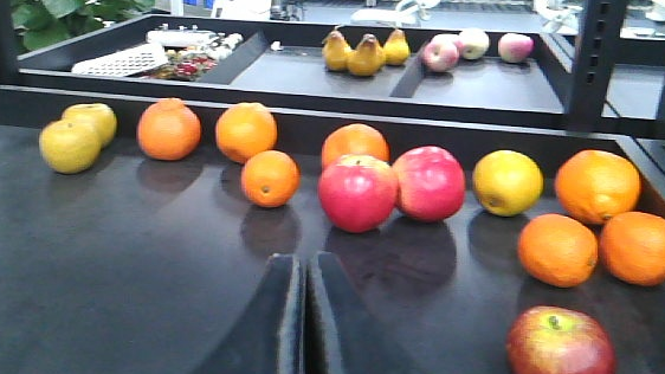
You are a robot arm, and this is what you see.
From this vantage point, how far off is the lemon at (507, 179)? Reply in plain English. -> It's roughly 0.727 meters from the lens.
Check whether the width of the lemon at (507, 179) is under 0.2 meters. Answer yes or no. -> yes
